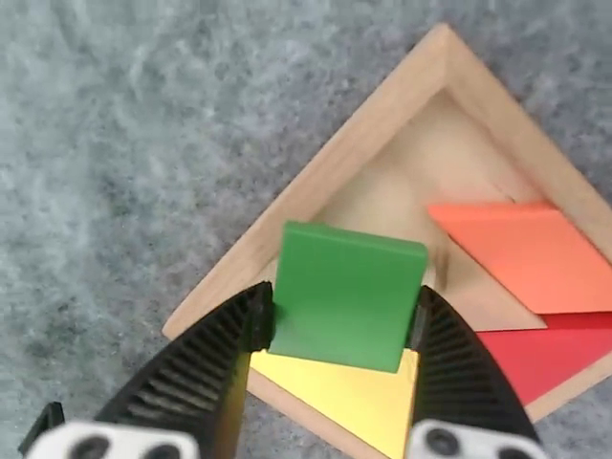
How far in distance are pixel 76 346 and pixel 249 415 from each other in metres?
0.068

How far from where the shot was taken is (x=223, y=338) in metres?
0.099

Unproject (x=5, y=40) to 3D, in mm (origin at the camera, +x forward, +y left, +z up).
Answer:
(111, 81, 49)

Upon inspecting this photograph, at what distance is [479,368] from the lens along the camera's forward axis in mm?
91

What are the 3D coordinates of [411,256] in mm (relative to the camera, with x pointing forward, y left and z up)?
(107, -24, -7)

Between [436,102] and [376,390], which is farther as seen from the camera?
[376,390]

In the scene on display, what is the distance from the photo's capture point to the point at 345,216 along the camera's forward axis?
0.422 feet

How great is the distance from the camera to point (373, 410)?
15.3 cm

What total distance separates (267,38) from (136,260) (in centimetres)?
7.9

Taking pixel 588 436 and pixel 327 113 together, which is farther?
pixel 588 436

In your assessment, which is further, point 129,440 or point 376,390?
point 376,390

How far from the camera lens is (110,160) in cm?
12.5

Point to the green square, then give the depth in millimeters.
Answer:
(344, 276), 110 millimeters

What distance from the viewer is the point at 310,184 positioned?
0.120 metres

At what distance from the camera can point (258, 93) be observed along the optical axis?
11.6 cm

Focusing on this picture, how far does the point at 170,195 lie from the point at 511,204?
0.099 metres

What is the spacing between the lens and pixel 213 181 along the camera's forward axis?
0.416 feet

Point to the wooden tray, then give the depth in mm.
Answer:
(368,120), 113 mm

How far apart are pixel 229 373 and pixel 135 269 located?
6.6 centimetres
